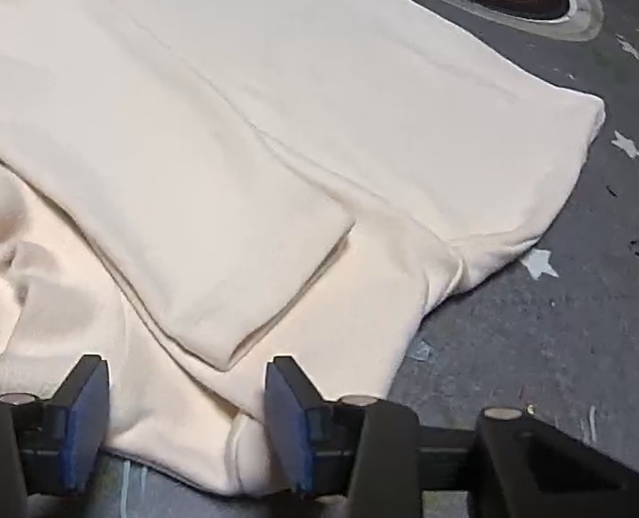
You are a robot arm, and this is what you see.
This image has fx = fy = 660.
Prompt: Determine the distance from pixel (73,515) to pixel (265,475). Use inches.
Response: Close to 2.1 inches.

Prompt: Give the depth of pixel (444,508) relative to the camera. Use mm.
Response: 186 millimetres, roughly.

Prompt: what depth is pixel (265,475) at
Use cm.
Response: The depth is 17.0 centimetres.

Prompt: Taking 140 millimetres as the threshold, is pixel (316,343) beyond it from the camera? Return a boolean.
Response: True

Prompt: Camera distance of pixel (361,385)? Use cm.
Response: Estimated at 18.8 centimetres.

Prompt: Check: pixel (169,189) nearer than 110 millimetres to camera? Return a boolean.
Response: False

